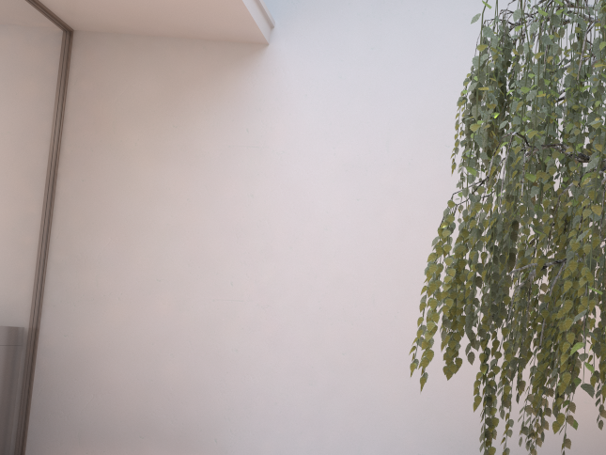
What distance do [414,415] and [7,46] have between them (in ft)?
9.21

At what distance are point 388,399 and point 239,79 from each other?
2025mm

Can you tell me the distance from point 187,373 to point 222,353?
218mm

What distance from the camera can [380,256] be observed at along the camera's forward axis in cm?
450

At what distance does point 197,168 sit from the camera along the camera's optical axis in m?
4.77

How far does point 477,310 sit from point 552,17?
663 millimetres

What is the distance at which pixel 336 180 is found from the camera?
4613mm

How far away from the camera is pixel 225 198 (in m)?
4.72

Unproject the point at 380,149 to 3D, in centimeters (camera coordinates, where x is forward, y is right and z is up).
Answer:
(460, 43, 44)

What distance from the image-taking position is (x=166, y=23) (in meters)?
4.71

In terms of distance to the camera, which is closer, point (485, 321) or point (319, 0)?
point (485, 321)

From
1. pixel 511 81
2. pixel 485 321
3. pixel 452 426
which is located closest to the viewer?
pixel 485 321

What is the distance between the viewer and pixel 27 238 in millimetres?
4667

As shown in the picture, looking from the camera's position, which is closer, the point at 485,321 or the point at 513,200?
the point at 513,200

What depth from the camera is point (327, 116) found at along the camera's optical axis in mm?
4683

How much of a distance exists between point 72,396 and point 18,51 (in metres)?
1.83

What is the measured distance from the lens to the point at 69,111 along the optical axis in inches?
195

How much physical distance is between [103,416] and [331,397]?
4.13 feet

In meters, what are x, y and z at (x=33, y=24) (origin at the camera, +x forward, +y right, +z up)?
(4.64, -1.37, 1.03)

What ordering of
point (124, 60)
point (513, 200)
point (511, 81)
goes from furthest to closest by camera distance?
point (124, 60)
point (511, 81)
point (513, 200)

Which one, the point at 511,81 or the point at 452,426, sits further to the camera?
the point at 452,426

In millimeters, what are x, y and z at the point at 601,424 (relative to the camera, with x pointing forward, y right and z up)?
(1652, 666, -438)

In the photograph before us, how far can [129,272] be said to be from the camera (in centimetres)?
475
